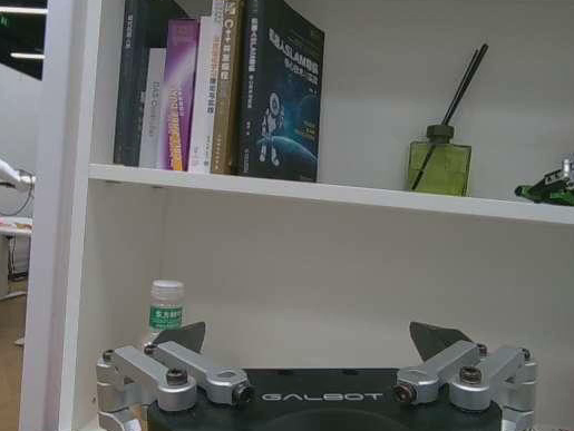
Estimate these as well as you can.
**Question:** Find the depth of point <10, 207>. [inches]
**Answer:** ~161.2 in

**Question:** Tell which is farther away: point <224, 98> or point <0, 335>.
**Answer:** point <0, 335>

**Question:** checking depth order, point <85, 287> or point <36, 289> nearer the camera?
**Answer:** point <85, 287>

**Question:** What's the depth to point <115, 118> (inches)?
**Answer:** ~22.2 in

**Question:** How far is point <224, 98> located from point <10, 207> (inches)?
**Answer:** ~171.7 in

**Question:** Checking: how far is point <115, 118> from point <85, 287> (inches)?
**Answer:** ~8.5 in

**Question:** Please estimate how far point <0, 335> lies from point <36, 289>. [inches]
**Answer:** ~101.8 in

